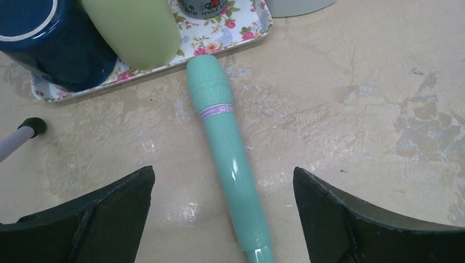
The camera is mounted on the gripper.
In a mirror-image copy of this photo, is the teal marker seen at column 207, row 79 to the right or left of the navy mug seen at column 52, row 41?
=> left
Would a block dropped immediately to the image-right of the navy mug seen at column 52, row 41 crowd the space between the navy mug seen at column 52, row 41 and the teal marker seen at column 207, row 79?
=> yes
